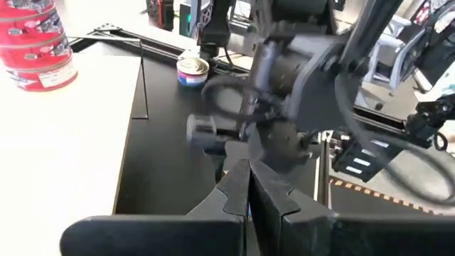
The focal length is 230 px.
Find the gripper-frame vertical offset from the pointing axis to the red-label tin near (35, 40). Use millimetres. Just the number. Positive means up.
63
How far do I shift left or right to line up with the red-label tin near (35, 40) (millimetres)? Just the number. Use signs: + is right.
-245
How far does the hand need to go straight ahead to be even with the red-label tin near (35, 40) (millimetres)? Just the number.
199
